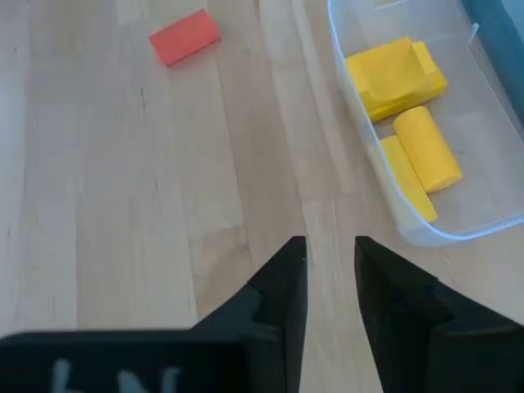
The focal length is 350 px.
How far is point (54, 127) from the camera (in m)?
0.32
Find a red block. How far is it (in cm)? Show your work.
Pixel: (187, 36)
Edge pixels: (156, 52), (213, 21)
Apparent size = sqrt((213 - 156)^2 + (52 - 21)^2) = 65 px
Physical size: about 6.2 cm
Distance = focal length * physical size / apparent size = 350 * 6.2 / 65 = 33.4 cm
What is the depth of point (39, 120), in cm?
32.7
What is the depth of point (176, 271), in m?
0.28
